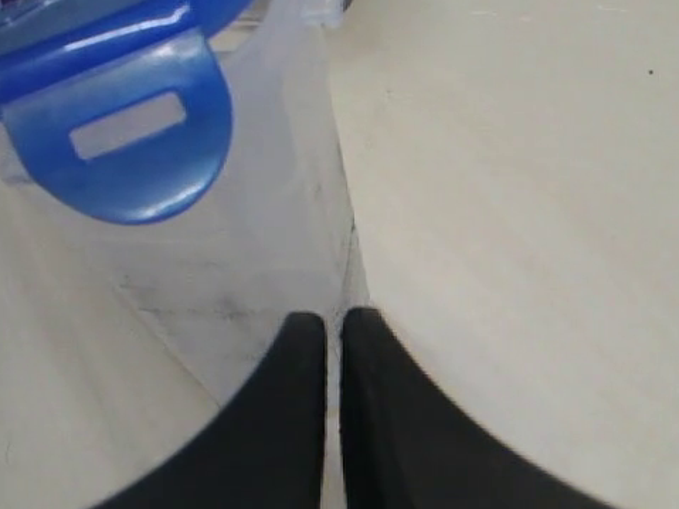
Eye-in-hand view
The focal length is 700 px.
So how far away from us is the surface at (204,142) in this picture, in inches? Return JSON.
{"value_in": 4.4}
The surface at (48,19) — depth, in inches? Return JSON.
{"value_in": 4.3}
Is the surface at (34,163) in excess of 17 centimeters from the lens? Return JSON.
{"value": false}
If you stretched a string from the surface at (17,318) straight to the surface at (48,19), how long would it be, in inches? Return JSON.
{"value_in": 8.9}
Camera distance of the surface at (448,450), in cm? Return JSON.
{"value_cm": 7.5}
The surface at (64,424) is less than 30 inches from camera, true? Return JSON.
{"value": true}
